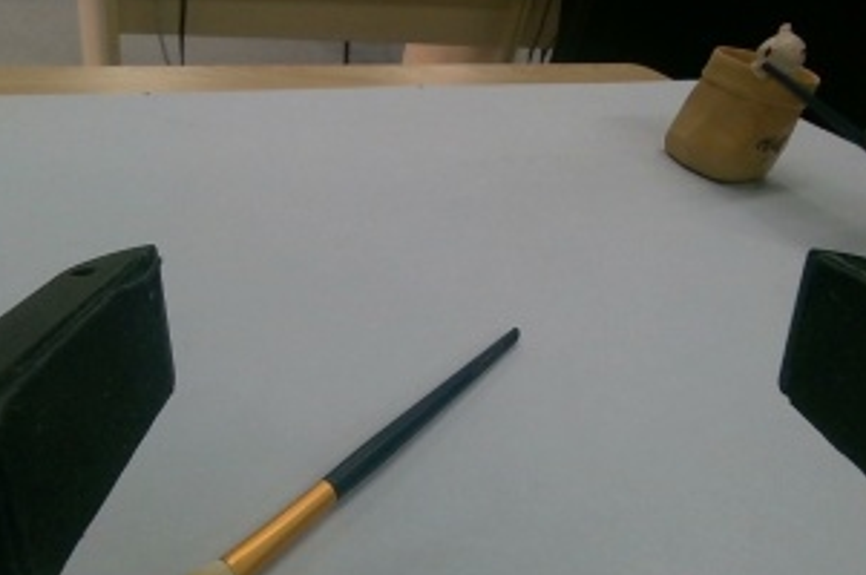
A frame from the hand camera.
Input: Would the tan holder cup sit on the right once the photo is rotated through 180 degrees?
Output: no
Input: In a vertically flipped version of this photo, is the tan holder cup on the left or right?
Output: right
